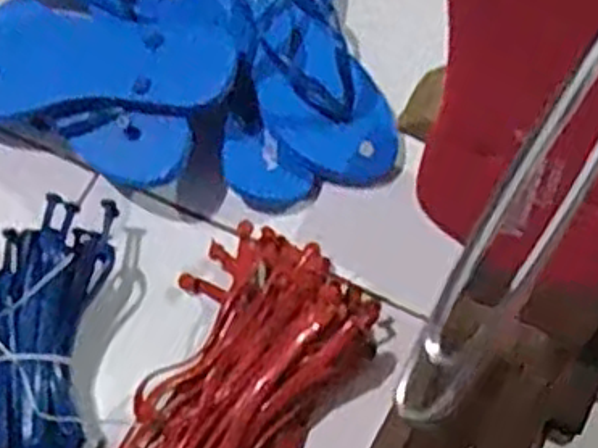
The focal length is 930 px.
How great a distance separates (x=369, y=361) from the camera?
2.217 feet

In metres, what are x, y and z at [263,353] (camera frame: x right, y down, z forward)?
(-0.025, 0.091, 0.649)

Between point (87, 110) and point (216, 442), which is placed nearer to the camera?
point (216, 442)

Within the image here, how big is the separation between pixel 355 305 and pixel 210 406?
127 millimetres

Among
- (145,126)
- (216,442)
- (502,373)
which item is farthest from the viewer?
(145,126)

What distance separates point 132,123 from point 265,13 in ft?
0.44

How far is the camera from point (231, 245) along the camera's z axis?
0.70 m

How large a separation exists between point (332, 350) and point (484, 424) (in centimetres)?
16.1

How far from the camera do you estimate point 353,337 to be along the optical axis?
26.02 inches

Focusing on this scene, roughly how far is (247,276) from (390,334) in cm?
11.5

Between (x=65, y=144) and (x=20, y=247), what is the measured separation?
0.09m

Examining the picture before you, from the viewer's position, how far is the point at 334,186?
71.9cm

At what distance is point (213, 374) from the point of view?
652 millimetres

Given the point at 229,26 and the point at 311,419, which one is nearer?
the point at 311,419

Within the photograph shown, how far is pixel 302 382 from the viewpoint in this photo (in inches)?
25.17

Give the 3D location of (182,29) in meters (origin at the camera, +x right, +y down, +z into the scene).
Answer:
(-0.095, -0.159, 0.765)

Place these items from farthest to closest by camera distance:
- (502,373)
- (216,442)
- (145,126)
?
(145,126) → (216,442) → (502,373)

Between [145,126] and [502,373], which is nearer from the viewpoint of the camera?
[502,373]

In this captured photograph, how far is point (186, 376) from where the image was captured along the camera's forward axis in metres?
0.66

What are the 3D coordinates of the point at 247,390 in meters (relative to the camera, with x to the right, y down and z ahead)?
(-0.036, 0.115, 0.638)

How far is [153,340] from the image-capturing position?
0.69 meters

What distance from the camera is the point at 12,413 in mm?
634

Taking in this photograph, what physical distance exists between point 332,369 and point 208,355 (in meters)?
0.09
